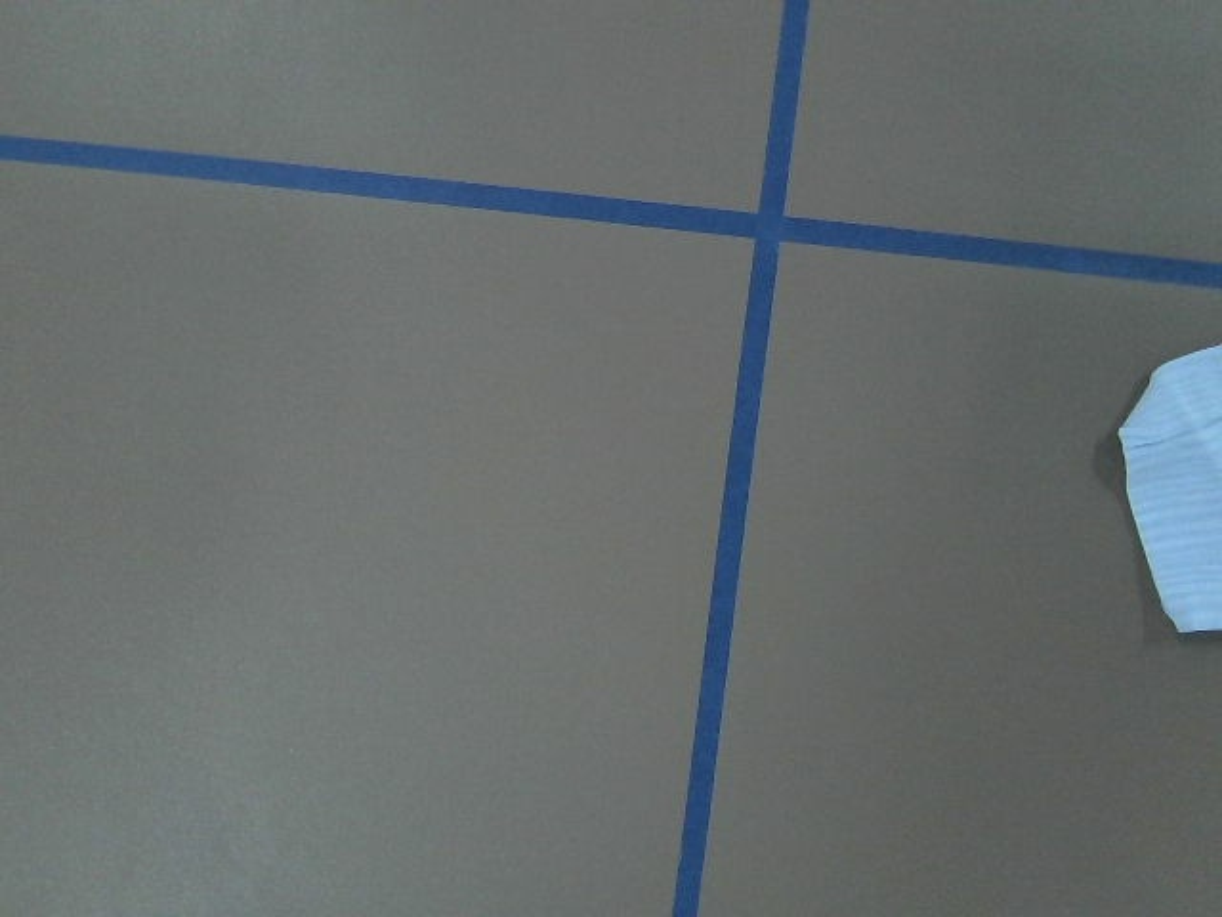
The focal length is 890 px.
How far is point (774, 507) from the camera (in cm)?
35.2
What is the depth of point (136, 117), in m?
0.364
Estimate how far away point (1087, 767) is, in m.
0.347
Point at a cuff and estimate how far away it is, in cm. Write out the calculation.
Pixel: (1180, 490)
Edge pixels: (1169, 362), (1169, 619)
Size in the image = 619 - 362 = 257 px
Real size ≈ 9.9 cm
Depth = focal length × real size / size in the image = 890 × 9.9 / 257 = 34.3 cm
